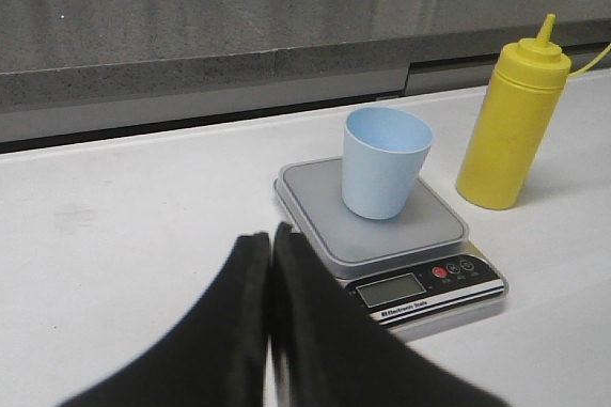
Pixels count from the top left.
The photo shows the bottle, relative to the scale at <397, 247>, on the right.
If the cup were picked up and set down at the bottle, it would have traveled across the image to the right.
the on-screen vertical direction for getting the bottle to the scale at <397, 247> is down
